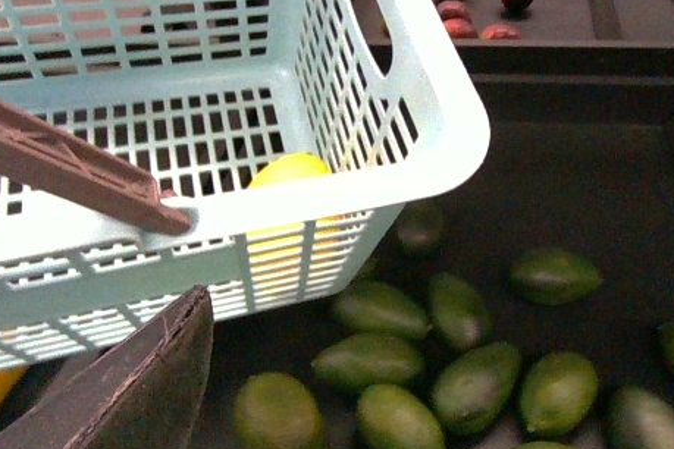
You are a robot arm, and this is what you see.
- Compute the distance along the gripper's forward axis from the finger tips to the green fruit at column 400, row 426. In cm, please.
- 19 cm
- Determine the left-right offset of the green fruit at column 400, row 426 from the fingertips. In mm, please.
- left: 11 mm
